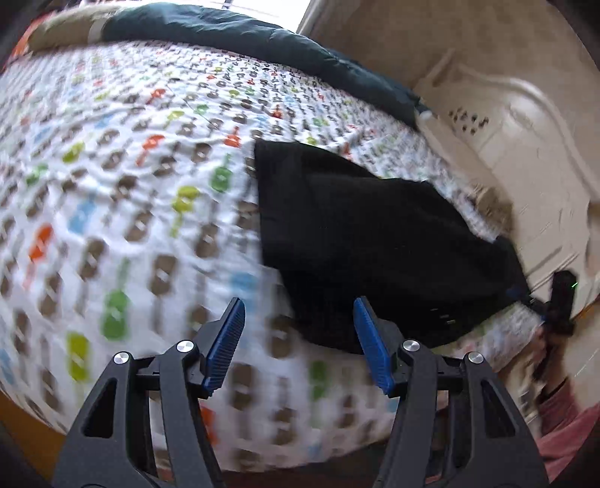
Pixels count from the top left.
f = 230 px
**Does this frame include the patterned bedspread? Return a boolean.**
true

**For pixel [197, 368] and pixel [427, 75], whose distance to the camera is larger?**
pixel [427, 75]

